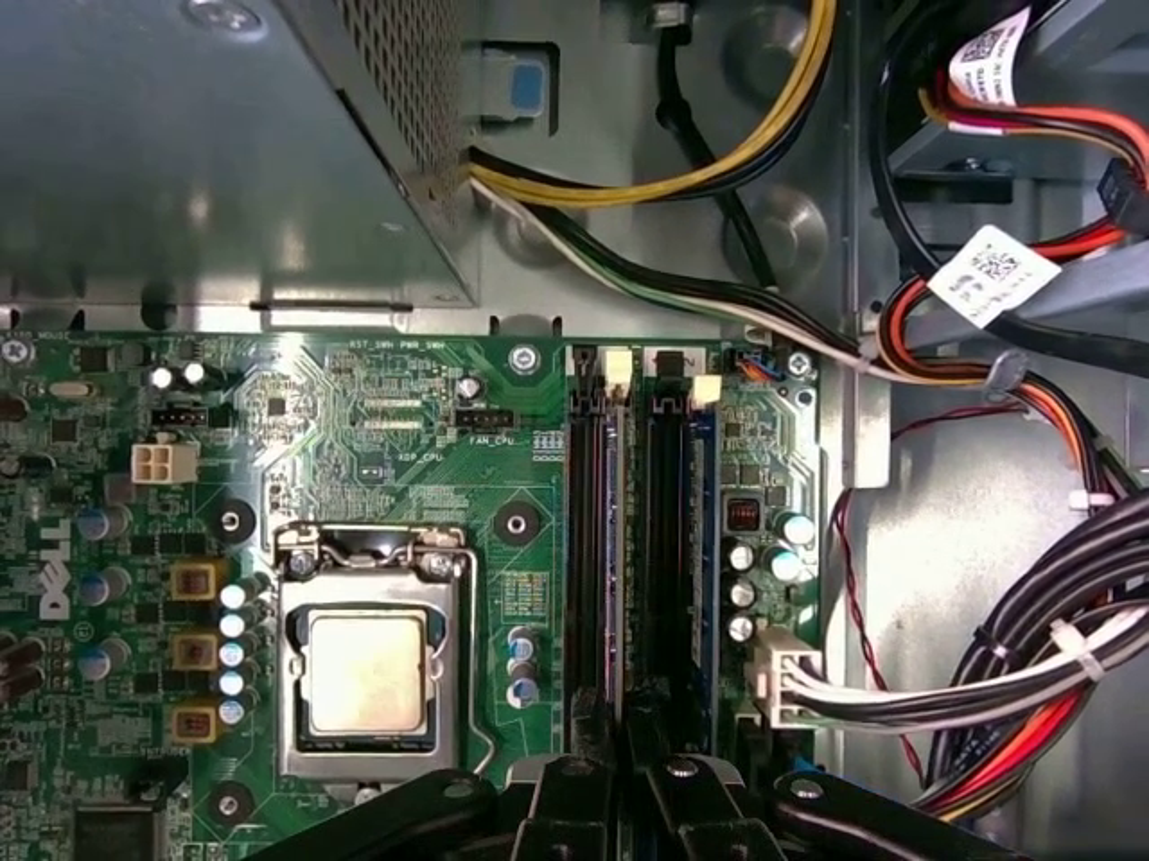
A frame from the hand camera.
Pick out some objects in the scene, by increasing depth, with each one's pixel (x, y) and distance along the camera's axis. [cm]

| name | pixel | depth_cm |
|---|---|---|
| yellow cable | [814, 52] | 13.3 |
| black cable bundle | [1087, 571] | 13.8 |
| white power connector | [774, 652] | 16.8 |
| white power connector | [164, 463] | 17.8 |
| green motherboard | [234, 565] | 18.5 |

